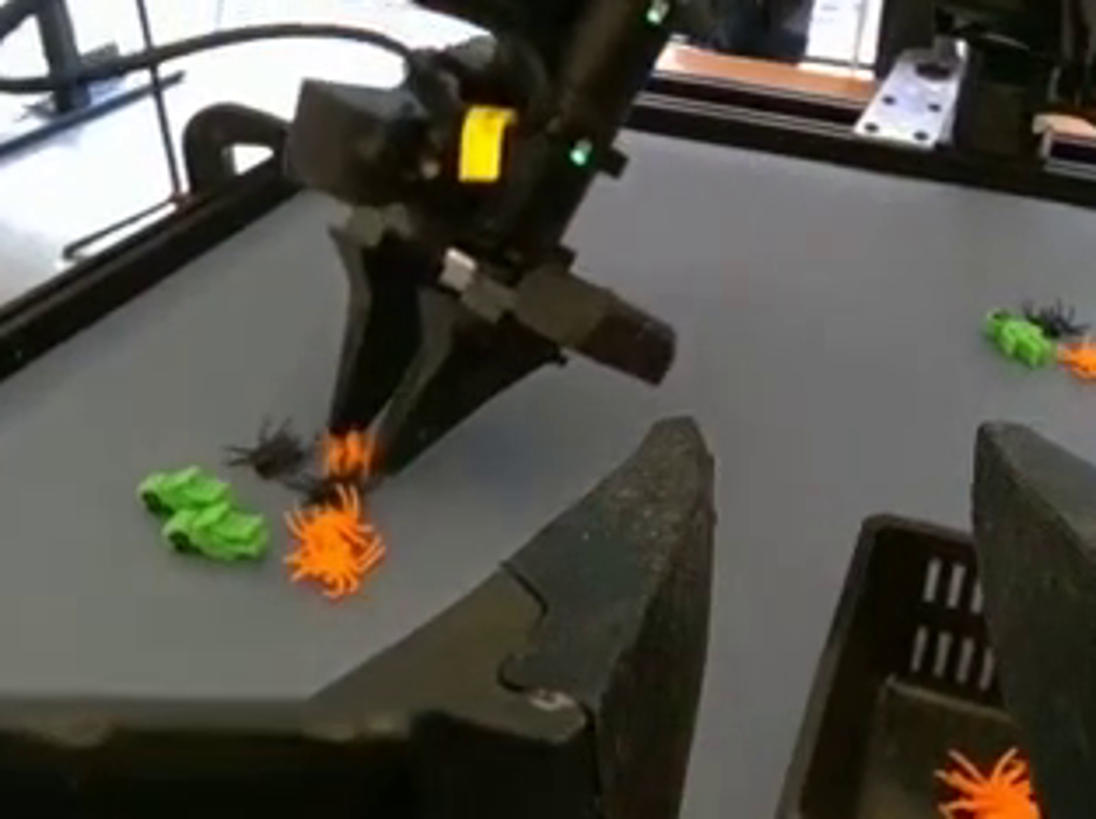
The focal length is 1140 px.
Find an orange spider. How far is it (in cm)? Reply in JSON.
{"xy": [337, 551], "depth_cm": 38.1}
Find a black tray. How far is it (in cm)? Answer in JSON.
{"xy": [908, 694], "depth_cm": 33.8}
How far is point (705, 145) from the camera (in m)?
0.718
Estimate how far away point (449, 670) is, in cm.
6.2
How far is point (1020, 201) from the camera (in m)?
0.666
